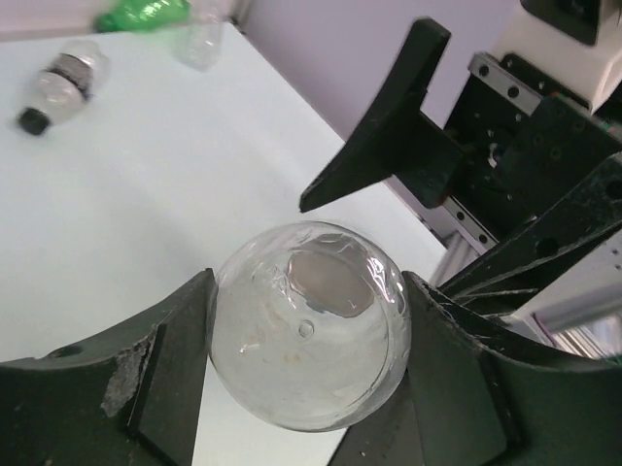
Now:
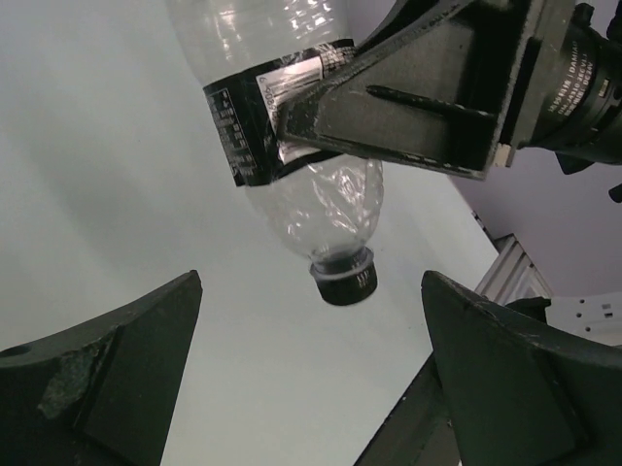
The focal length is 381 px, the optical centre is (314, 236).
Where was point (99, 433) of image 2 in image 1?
on the gripper
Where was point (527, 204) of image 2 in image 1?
hidden
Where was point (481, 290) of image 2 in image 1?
[434, 283]
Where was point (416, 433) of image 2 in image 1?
[389, 416]
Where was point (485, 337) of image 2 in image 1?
on the gripper
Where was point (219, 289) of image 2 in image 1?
hidden
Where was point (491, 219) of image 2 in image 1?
[436, 220]
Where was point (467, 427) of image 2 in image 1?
on the gripper
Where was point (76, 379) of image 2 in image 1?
on the gripper
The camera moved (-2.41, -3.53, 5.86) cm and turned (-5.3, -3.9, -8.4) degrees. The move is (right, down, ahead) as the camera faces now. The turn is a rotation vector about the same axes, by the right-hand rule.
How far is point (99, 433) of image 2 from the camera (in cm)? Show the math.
Match in image 1: it moves with the camera, so can't triangulate
Depth by eye: about 8.1 cm
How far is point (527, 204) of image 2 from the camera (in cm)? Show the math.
Match in image 1: hidden, so can't triangulate
Depth by eye: about 74.8 cm
